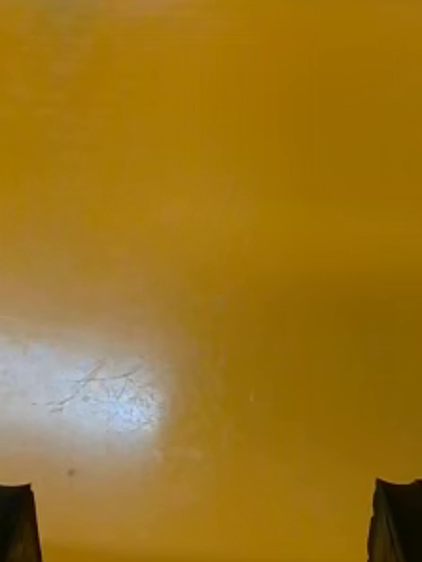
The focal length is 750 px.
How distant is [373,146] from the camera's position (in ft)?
0.716

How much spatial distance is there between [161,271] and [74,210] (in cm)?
3.4

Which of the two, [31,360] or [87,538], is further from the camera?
[87,538]

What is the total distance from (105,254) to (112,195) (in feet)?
0.066

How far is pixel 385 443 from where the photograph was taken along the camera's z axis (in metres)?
0.270

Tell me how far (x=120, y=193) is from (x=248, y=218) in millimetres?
40

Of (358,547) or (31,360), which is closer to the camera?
(31,360)

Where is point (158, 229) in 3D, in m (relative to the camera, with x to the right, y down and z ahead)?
(-0.016, -0.016, 0.232)

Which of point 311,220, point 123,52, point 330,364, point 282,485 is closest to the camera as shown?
point 123,52

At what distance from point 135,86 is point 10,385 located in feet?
0.373

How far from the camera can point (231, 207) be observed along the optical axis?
0.228 meters

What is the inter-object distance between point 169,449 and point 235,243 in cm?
8.3

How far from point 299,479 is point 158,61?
157mm

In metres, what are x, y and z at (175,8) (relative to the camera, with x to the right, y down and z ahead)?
(-0.010, -0.076, 0.199)

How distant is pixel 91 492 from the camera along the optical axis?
0.926 feet

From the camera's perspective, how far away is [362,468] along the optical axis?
0.904 ft

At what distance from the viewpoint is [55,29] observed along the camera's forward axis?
20.2 cm

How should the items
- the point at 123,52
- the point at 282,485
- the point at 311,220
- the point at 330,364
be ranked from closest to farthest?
the point at 123,52 → the point at 311,220 → the point at 330,364 → the point at 282,485

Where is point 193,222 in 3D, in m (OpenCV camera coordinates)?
(-0.005, -0.018, 0.231)

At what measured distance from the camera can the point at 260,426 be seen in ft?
0.877

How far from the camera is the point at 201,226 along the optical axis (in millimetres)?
232

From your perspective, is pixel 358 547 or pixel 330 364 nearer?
pixel 330 364

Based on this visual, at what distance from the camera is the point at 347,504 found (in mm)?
283
